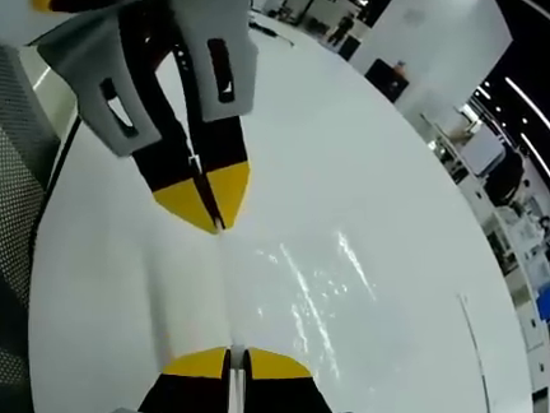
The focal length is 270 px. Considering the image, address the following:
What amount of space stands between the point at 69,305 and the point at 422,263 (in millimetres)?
453

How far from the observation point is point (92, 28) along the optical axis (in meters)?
0.061

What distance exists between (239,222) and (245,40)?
0.177m

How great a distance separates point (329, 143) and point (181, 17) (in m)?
0.410

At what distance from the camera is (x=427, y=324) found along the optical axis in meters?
0.299

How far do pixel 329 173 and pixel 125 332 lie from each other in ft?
1.079

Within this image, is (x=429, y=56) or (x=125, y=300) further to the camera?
(x=429, y=56)

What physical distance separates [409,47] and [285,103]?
7.593 ft

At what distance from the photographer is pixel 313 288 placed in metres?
0.240

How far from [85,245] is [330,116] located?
1.735 ft

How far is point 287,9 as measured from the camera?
14.313 ft

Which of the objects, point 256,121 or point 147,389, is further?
point 256,121

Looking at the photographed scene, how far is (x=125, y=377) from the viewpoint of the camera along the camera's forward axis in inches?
4.68

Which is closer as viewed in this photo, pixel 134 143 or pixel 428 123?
pixel 134 143

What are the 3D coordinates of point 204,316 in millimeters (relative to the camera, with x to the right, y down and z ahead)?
(-48, 78, 173)

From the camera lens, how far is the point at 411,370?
238mm

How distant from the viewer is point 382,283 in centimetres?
29.8

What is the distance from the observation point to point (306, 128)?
0.449m

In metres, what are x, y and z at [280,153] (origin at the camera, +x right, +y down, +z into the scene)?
(0.008, -0.070, 0.354)

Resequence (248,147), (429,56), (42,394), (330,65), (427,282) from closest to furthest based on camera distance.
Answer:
(42,394) → (248,147) → (427,282) → (330,65) → (429,56)

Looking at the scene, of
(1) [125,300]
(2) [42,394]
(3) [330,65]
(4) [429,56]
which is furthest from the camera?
(4) [429,56]

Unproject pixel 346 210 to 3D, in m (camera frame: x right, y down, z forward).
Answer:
(0.096, 0.006, 0.349)

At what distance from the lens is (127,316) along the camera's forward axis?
0.144 meters
